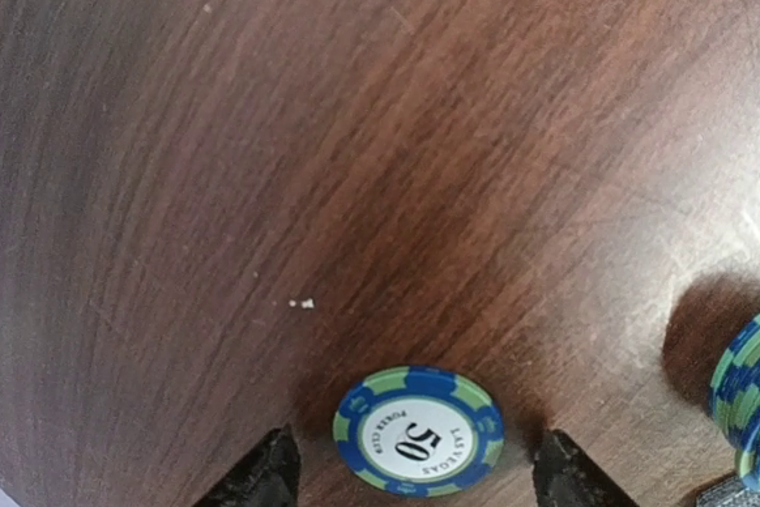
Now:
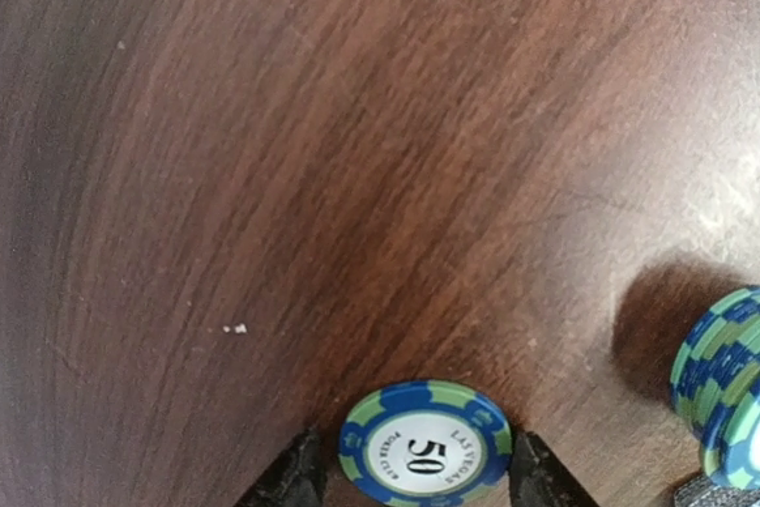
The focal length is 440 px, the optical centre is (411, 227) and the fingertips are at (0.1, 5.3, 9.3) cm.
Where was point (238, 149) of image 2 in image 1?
[327, 124]
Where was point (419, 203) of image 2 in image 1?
[504, 193]
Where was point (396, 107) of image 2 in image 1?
[491, 98]
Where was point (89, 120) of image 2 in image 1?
[165, 81]
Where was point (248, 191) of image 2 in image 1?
[334, 166]
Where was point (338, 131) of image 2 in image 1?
[432, 115]
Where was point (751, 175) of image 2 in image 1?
out of view
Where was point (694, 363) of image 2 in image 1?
[735, 369]
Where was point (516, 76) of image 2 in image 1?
[605, 81]
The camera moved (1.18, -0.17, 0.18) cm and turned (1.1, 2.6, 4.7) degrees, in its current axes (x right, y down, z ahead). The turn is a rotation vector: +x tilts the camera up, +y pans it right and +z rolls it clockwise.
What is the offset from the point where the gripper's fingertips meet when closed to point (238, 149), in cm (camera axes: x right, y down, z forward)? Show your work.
Match in image 1: (327, 124)
Lens distortion: too large to triangulate
Depth ~ 7.8 cm
Right of the camera ~ -3.3 cm
Down from the camera ~ -1.5 cm
From the fingertips = (right, down, depth) - fingertips = (-3.3, -1.5, 7.8) - (0.1, 5.3, 9.3) = (-3.4, -6.8, -1.5) cm
Between the fingers? no
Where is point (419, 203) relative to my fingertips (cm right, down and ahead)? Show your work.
Match in image 1: (504, 193)
Lens distortion: small
Without the rotation = (504, 193) rotated by (-1.1, -2.6, -4.7) degrees = (481, 195)
Parallax in x = 481 - 419 = 62 px
Pixels from centre = 481 - 411 = 70 px
Depth = (focal length * move right - pixels from centre * move ahead) / parallax = (440 * 1.18 - 70 * 0.18) / 62 = (519.2 - 12.6) / 62 = 506.6 / 62 = 8.2 cm
Right of the camera = (x - centre x) * depth / focal length = (419 - 411) * 8.2 / 440 = 0.1 cm
Down from the camera = (y - centre y) * depth / focal length = (203 - 227) * 8.2 / 440 = -0.4 cm
From the fingertips = (right, down, depth) - fingertips = (0.1, -0.4, 8.2) - (0.1, 5.3, 9.3) = (0.0, -5.7, -1.1) cm
Between the fingers? no
